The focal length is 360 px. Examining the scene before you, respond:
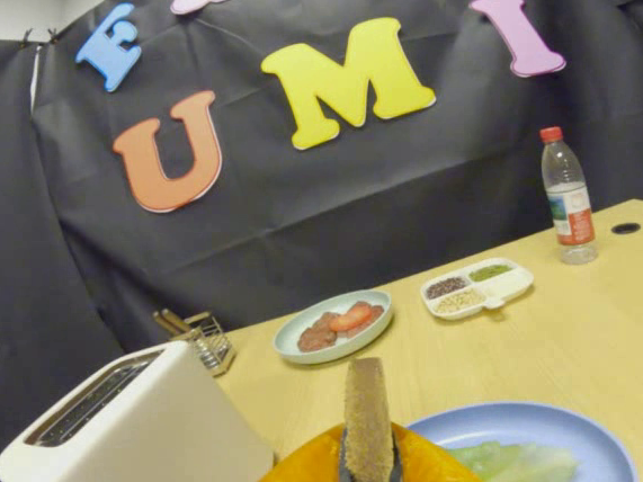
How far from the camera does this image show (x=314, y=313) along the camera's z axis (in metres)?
0.658

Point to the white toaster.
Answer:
(137, 451)

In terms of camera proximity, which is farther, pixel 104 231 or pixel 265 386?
pixel 104 231

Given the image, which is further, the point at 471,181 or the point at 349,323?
the point at 471,181

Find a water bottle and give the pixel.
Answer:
(568, 197)

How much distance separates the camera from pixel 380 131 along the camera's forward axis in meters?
0.808

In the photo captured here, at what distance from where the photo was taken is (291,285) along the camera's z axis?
2.878 feet

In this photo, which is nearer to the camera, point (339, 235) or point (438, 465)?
point (438, 465)

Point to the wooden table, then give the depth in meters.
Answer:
[610, 338], 0.260 meters

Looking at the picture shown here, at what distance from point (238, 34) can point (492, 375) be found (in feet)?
3.380

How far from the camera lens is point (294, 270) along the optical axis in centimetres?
87.2

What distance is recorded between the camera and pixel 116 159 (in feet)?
2.910

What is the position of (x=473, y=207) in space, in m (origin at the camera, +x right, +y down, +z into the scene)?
(0.353, -0.094, 0.798)

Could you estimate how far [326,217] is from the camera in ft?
2.779

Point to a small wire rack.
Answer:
(199,336)

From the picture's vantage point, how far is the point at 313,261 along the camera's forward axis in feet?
2.836

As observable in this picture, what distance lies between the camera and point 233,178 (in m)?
0.864

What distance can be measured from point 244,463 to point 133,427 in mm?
115

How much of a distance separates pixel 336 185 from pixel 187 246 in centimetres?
41.3

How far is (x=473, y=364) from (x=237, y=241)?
66.8 cm

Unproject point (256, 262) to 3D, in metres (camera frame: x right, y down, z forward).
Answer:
(-0.161, 0.059, 0.879)
